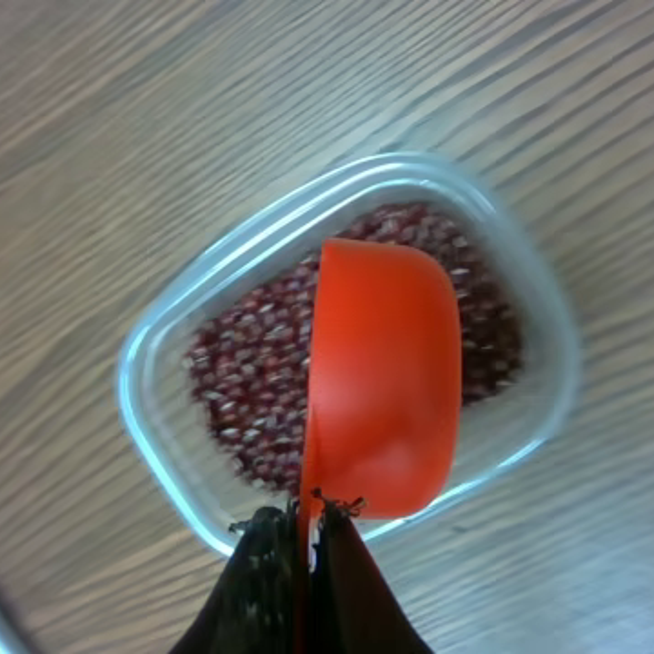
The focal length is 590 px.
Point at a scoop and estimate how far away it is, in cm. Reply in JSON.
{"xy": [387, 347], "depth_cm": 10.6}
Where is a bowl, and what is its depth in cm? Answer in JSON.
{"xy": [513, 420], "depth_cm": 25.2}
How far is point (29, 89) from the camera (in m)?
0.289
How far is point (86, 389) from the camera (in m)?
0.308
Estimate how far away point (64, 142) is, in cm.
28.9
